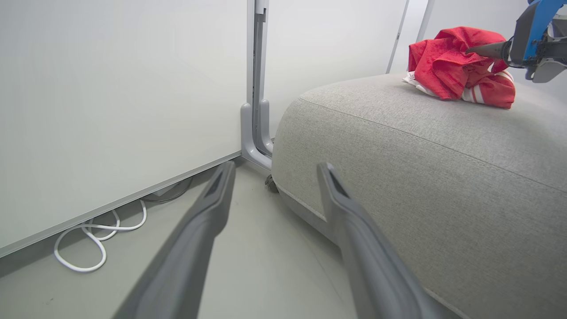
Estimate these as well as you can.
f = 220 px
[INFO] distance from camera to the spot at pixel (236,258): 0.477m
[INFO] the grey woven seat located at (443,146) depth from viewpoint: 0.280m
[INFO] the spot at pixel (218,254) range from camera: 0.481m
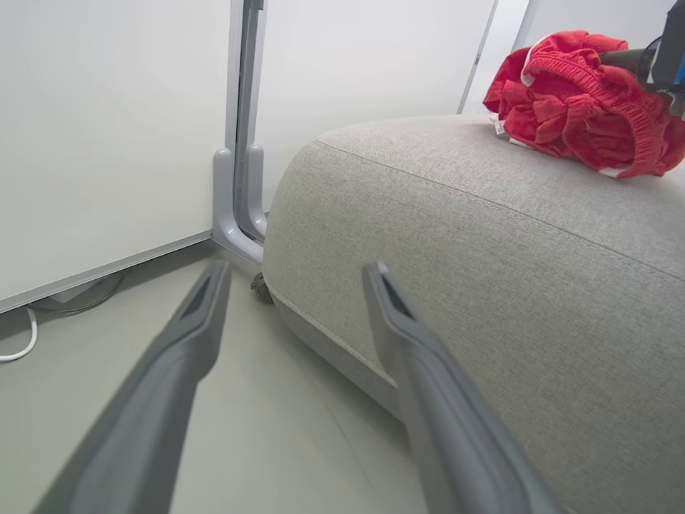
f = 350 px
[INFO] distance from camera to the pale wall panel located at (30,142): 0.362m
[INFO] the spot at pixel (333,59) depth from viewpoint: 0.722m
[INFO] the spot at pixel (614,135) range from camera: 0.319m
